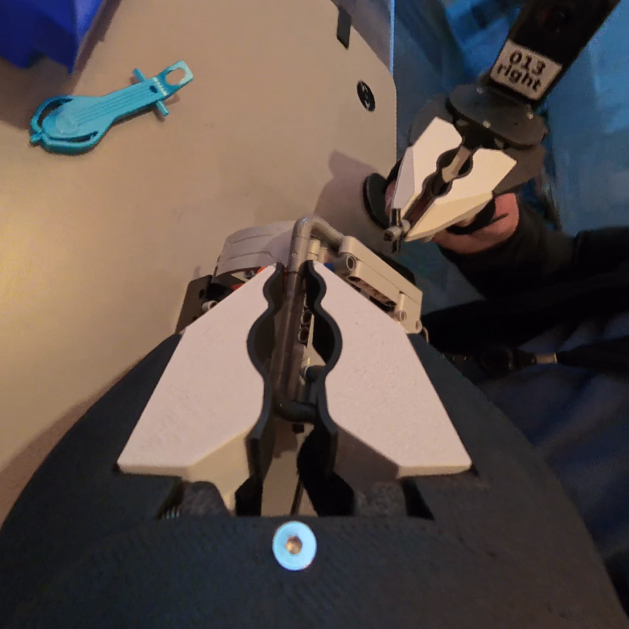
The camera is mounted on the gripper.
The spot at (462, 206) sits 8.5 inches from the camera.
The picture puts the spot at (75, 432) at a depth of 2.7 inches.
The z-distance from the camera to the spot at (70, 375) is 6.5 inches.
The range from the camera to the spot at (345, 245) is 6.1 inches.
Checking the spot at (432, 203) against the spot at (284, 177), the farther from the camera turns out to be the spot at (284, 177).
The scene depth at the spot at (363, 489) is 2.8 inches.
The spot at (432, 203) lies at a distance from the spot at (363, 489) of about 7.1 inches.
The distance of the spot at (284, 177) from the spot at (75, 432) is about 10.2 inches.
